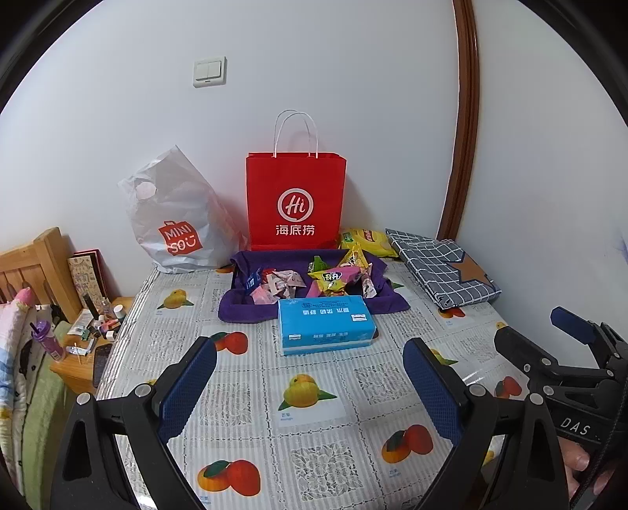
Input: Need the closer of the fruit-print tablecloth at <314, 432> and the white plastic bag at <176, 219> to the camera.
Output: fruit-print tablecloth
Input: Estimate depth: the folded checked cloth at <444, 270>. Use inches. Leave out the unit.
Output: 24.2
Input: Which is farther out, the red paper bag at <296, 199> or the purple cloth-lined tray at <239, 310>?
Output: red paper bag
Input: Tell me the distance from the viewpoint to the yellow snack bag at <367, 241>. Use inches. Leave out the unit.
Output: 26.7
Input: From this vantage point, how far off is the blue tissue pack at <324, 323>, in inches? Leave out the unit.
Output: 14.9
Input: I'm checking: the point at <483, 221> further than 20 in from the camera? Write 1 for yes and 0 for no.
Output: 1
